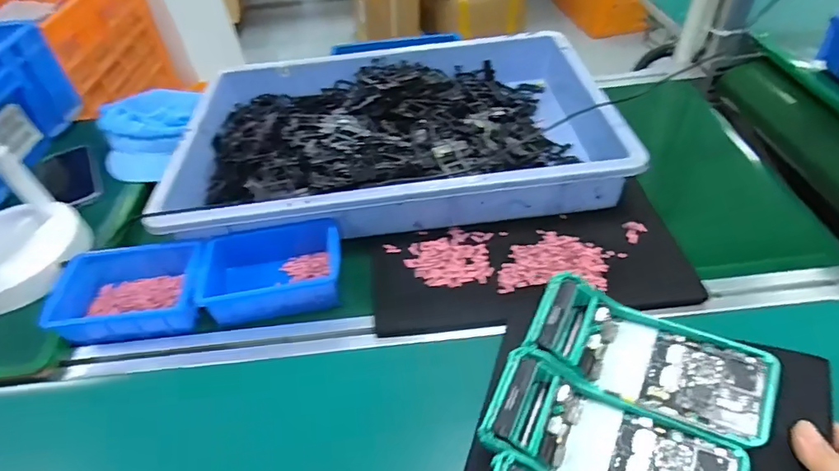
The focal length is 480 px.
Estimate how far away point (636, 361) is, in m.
0.35
